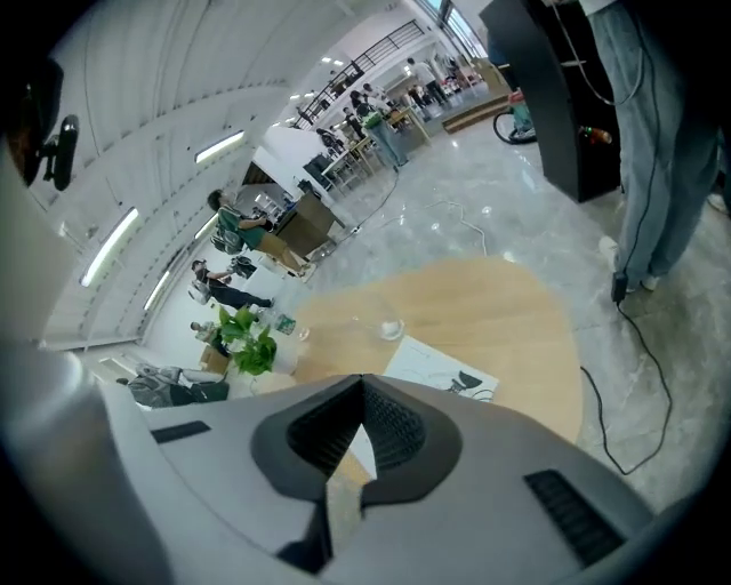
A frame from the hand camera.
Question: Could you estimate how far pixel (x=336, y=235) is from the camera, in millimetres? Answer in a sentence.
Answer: The distance between the lens and pixel (x=336, y=235) is 2509 mm.

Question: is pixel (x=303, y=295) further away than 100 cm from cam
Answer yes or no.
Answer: yes

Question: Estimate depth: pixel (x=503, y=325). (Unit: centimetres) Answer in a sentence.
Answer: The range from the camera to pixel (x=503, y=325) is 24.5 cm.

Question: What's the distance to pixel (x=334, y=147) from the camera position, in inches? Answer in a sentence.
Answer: Pixel (x=334, y=147) sits 130.4 in from the camera.

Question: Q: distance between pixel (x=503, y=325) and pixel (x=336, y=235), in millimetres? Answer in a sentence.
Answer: The distance separating pixel (x=503, y=325) and pixel (x=336, y=235) is roughly 2517 mm.

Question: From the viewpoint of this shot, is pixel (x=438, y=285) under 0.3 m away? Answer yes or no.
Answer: no

